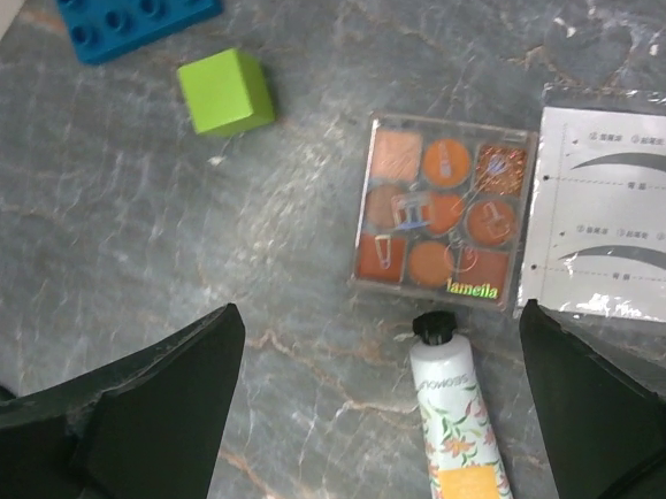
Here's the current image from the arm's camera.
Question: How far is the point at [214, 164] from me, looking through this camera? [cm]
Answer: ~22.2 cm.

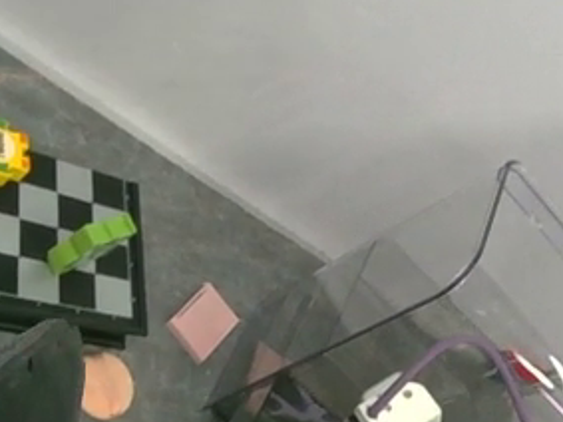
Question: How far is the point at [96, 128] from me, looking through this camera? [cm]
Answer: ~89.2 cm.

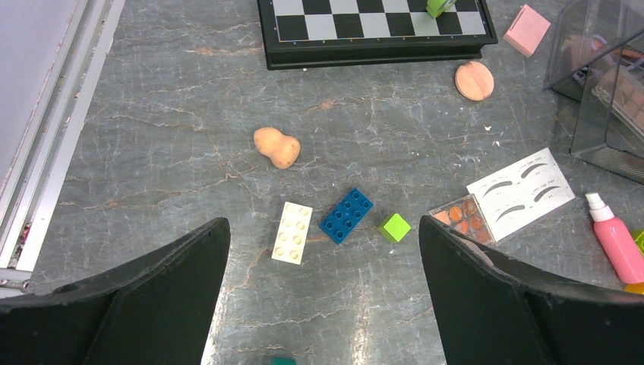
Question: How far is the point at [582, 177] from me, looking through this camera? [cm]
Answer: ~47.2 cm.

